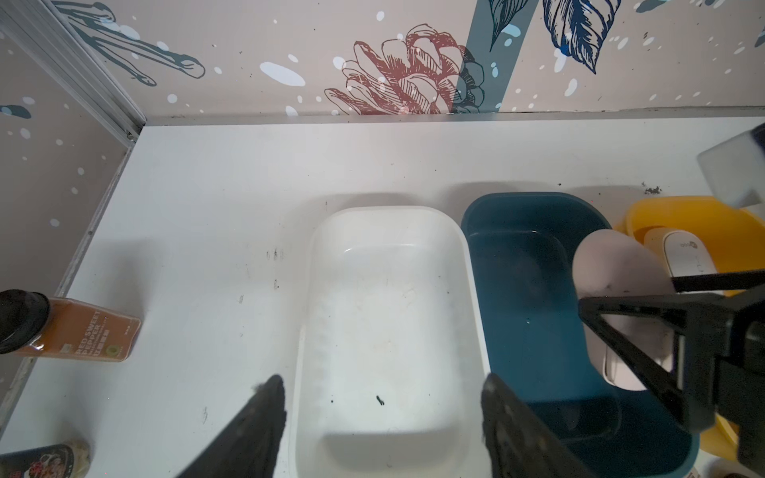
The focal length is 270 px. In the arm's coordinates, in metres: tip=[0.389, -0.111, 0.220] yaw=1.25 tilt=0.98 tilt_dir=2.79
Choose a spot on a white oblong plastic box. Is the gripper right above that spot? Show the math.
White oblong plastic box: at (394, 359)
Going straight down, the gripper lands at: (372, 392)
Offset right in the image ≈ 0.023 m
Offset up in the image ≈ 0.028 m
Image right, in the arm's axes = (cos(yaw), sin(yaw)) = (cos(1.25), sin(1.25)) = (0.315, 0.949)
Image up, in the arm's axes = (-sin(yaw), cos(yaw)) = (-0.949, 0.315)
Move = offset right · image right + offset up · image up = 0.023 · (0.315, 0.949) + 0.028 · (-0.949, 0.315) = (-0.019, 0.031) m
New position = tip + move = (0.389, -0.111) + (-0.019, 0.031) = (0.370, -0.080) m
Length of the move = √((-0.019)² + 0.031²) = 0.036 m
Lined up (within 0.02 m)? 0.036 ≥ 0.02, so no
